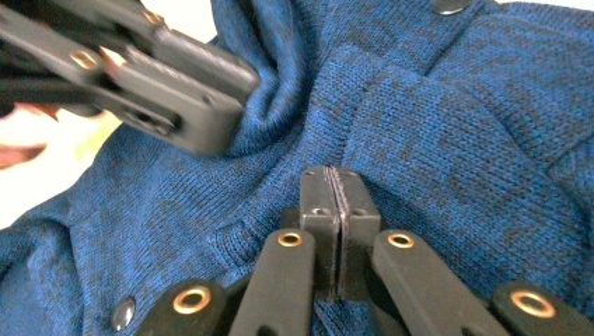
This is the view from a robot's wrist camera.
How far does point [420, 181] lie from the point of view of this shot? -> Close to 8.8 centimetres.
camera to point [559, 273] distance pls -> Around 8.3 centimetres.
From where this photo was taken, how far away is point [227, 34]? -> It's roughly 13.7 centimetres from the lens.
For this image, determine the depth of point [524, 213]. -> About 9.4 centimetres.
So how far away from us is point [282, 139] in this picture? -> It's roughly 13.2 centimetres from the lens.
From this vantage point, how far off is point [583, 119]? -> I'd say 9.6 centimetres.
